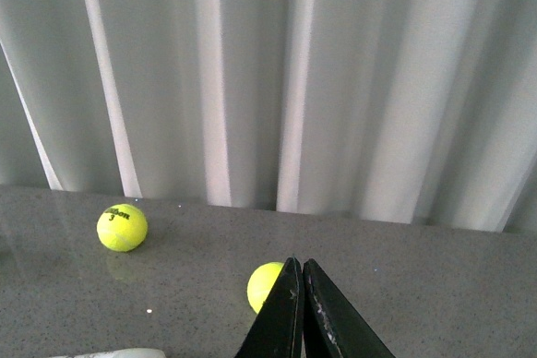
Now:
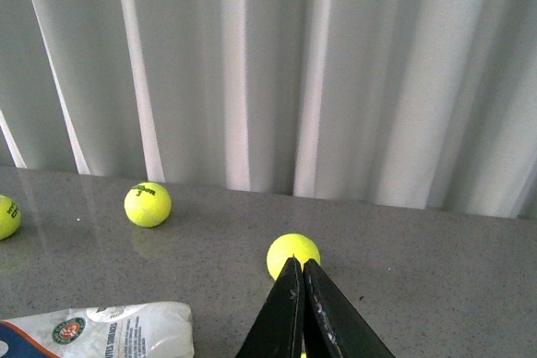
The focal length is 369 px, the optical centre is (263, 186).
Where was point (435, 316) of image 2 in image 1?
[422, 346]
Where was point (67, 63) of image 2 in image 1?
[31, 75]
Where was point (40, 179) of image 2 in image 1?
[8, 196]
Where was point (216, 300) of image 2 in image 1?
[194, 335]
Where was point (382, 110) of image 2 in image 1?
[367, 124]
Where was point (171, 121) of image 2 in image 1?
[146, 135]
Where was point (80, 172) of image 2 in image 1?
[52, 187]
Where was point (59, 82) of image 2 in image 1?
[23, 96]
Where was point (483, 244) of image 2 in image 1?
[470, 262]
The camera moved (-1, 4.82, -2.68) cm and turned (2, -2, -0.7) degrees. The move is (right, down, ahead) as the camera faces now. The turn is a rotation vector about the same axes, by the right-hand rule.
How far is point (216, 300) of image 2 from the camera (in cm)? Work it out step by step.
Match in image 1: (194, 335)
Lens distortion: small
With the camera's turn undone = (194, 335) rotated by (-2, 2, 0.7) degrees = (204, 348)
Parallax in y = 348 - 300 = 48 px
Pixels from centre = 348 - 186 = 162 px
Depth = (focal length * move down - pixels from centre * move ahead) / parallax = (369 * 4.82 - 162 * (-2.68)) / 48 = (1778.58 - (-434.16)) / 48 = 2212.74 / 48 = 46.1 cm
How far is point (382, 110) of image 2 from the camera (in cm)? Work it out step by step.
Match in image 1: (367, 124)
Lens distortion: small
With the camera's turn undone = (367, 124) rotated by (-2, 2, 0.7) degrees = (381, 138)
Parallax in y = 138 - 110 = 28 px
Pixels from centre = 138 - 186 = -48 px
Depth = (focal length * move down - pixels from centre * move ahead) / parallax = (369 * 4.82 - (-48) * (-2.68)) / 28 = (1778.58 - 128.64) / 28 = 1649.94 / 28 = 58.9 cm
